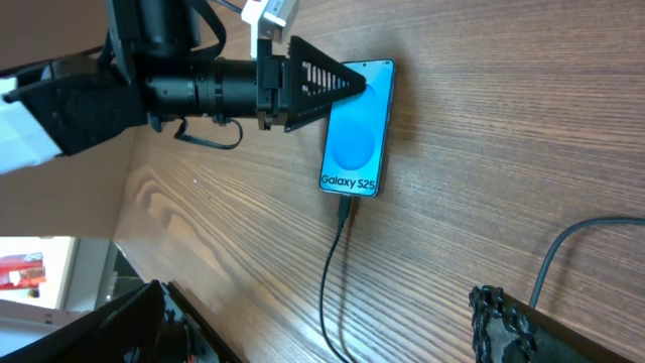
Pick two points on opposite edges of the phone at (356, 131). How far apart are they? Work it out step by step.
Real span ≈ 14.6 cm
Edges: (347, 194), (368, 61)
Apparent span = sqrt((368 - 347)^2 + (194 - 61)^2) = 135 px
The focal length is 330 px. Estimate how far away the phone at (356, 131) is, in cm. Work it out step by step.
Distance = focal length * real span / apparent span = 330 * 14.6 / 135 = 35.7 cm
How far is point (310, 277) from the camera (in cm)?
38.2
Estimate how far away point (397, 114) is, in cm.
33.2
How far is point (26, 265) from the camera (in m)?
1.77
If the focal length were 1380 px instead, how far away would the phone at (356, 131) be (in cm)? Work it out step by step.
Distance = focal length * real span / apparent span = 1380 * 14.6 / 135 = 149.2 cm
